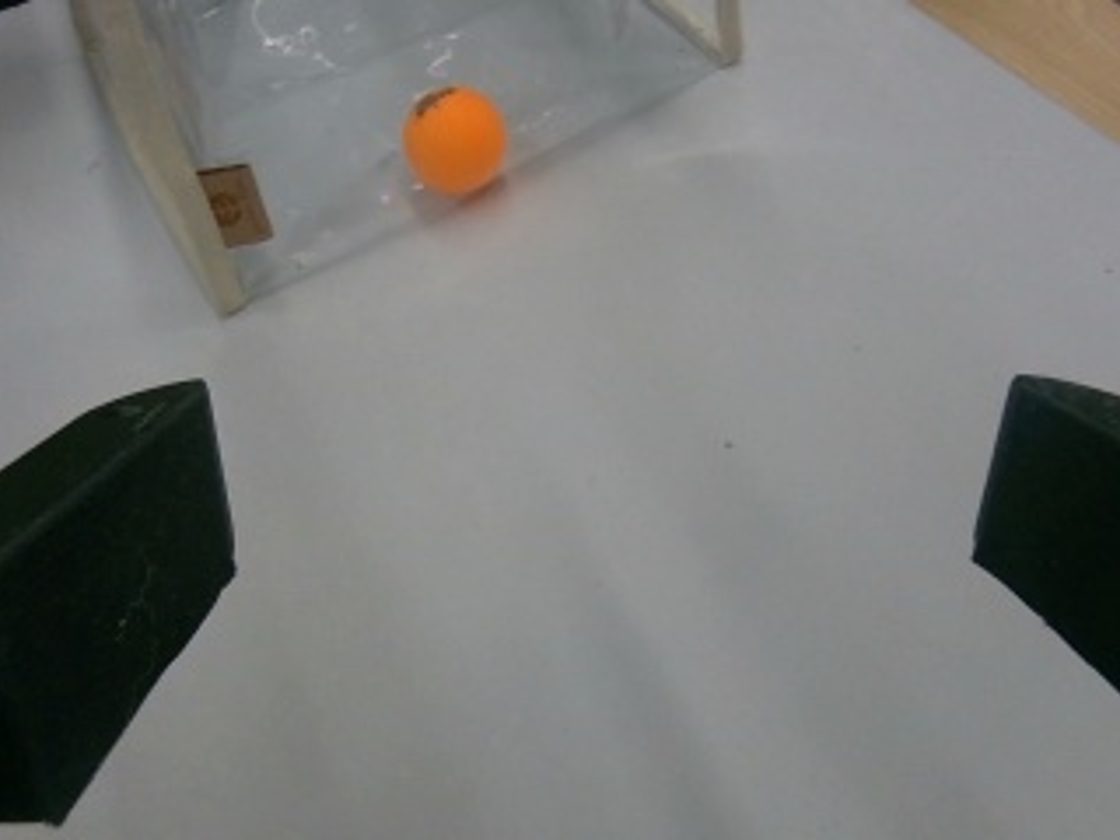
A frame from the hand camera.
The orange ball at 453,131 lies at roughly 28.5 centimeters from the camera.
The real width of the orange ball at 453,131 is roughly 3.9 centimeters.
